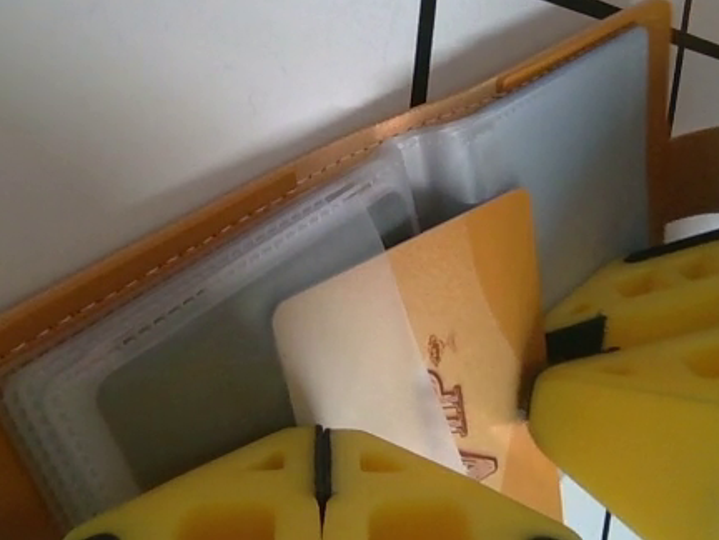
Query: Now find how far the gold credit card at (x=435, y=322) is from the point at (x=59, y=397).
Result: 5.8 cm
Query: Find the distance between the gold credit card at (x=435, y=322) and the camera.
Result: 10.8 cm
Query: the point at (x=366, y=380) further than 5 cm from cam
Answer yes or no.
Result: yes
